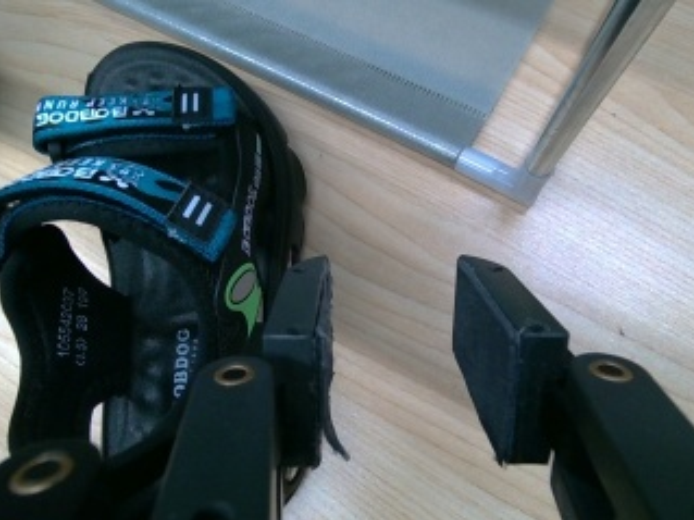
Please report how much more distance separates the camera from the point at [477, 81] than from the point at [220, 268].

7.6 cm

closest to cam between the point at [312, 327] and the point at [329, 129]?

the point at [312, 327]

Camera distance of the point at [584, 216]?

19.2 cm

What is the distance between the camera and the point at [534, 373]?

7.2 cm

